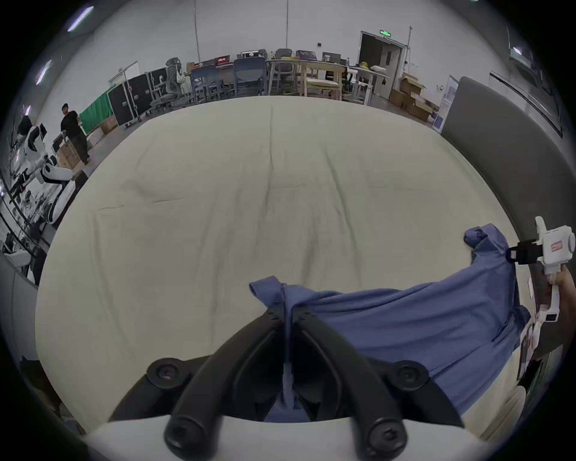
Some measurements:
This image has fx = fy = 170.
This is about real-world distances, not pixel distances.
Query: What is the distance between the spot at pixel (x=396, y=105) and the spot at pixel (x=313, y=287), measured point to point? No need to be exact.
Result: 244 in
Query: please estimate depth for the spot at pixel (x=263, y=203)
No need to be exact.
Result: 11 in
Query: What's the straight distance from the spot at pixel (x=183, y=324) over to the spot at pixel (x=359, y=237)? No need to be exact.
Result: 10 in
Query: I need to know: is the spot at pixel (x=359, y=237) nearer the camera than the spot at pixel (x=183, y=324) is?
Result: no
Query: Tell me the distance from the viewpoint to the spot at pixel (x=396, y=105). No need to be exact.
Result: 143 in
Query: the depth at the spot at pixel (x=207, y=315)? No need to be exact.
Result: 7 in
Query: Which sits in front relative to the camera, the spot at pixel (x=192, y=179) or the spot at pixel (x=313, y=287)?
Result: the spot at pixel (x=313, y=287)
